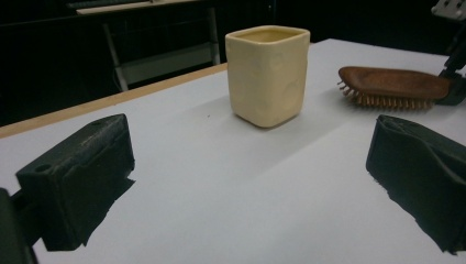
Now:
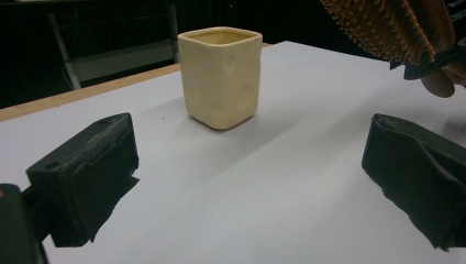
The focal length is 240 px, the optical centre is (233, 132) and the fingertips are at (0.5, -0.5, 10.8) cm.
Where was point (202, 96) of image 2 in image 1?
[248, 94]
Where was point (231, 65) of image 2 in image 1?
[278, 63]
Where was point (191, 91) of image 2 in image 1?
[237, 90]
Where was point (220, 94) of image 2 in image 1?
[266, 91]
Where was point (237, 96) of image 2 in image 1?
[283, 94]
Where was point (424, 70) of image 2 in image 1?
out of view
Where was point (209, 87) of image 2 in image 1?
[255, 85]
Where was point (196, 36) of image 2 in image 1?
[243, 36]
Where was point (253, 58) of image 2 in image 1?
[300, 56]
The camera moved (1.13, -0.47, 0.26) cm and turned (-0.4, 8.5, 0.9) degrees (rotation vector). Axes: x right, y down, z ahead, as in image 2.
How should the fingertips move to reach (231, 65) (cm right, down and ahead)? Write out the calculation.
Same point in image 1: (278, 63)
Lens distortion: small
Without the rotation = (278, 63) rotated by (0.4, -8.5, -0.9) degrees = (241, 62)
Disparity in x = 241 − 231 = 10 px
Pixels from centre = 241 − 233 = 8 px
Depth = (focal length × move right − pixels from centre × move ahead) ÷ disparity = (240 × 1.13 − 8 × 0.26) ÷ 10 = (271.2 − 2.08) ÷ 10 = 269.12 ÷ 10 = 26.9 cm
Right of the camera = (x − centre x) × depth ÷ focal length = (231 − 233) × 26.9 ÷ 240 = -0.2 cm
Down from the camera = (y − centre y) × depth ÷ focal length = (65 − 132) × 26.9 ÷ 240 = -7.5 cm
From the fingertips = (right, down, depth) − fingertips = (-0.2, -7.5, 26.9) − (0.5, -0.5, 10.8) = (-0.7, -7.0, 16.1) cm
Between the fingers? no
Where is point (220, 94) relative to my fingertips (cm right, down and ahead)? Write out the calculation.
Same point in image 1: (266, 91)
Lens distortion: small
Without the rotation = (266, 91) rotated by (0.4, -8.5, -0.9) degrees = (230, 89)
Disparity in x = 230 − 220 = 10 px
Pixels from centre = 230 − 233 = -3 px
Depth = (focal length × move right − pixels from centre × move ahead) ÷ disparity = (240 × 1.13 − (-3) × 0.26) ÷ 10 = (271.2 − (-0.78)) ÷ 10 = 271.98 ÷ 10 = 27.2 cm
Right of the camera = (x − centre x) × depth ÷ focal length = (220 − 233) × 27.2 ÷ 240 = -1.5 cm
Down from the camera = (y − centre y) × depth ÷ focal length = (94 − 132) × 27.2 ÷ 240 = -4.3 cm
From the fingertips = (right, down, depth) − fingertips = (-1.5, -4.3, 27.2) − (0.5, -0.5, 10.8) = (-2.0, -3.8, 16.4) cm
Between the fingers? no
